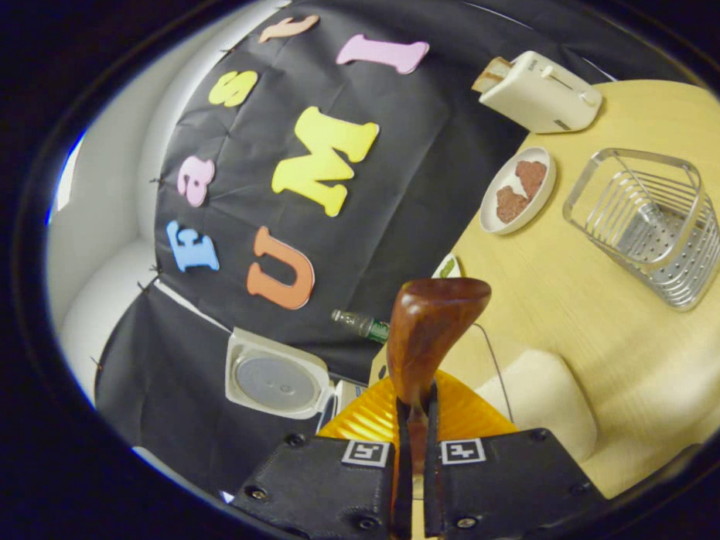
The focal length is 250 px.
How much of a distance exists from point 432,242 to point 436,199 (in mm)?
154

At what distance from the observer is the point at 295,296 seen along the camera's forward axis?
0.989 meters

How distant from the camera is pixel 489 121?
50.8 centimetres

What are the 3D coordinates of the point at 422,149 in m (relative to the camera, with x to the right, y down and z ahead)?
(0.161, -0.392, 0.618)

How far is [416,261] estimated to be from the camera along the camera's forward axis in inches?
31.27

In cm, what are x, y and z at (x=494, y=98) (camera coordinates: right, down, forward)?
(21.0, -34.9, 28.7)

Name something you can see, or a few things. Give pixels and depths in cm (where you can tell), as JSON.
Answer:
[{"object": "open cooker lid", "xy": [272, 377], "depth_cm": 47.9}, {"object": "plate", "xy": [516, 191], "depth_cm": 39.3}, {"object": "white rice", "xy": [544, 404], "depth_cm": 14.2}, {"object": "green bottle", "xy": [362, 323], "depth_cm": 63.6}, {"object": "white toaster", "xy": [540, 90]}, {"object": "wire chopstick holder", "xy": [648, 225]}]

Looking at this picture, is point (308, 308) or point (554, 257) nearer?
point (554, 257)

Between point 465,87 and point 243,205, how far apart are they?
2.910 feet

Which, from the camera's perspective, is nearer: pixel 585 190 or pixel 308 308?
pixel 585 190

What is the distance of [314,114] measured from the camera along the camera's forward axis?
652 mm

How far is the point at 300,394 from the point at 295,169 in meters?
0.752

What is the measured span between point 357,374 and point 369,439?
3.664ft

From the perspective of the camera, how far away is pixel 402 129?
23.76 inches

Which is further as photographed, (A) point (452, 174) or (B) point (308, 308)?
(B) point (308, 308)

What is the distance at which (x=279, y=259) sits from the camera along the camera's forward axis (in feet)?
3.070

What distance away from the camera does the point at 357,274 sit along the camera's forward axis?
2.864 feet

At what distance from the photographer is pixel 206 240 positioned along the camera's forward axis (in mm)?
998
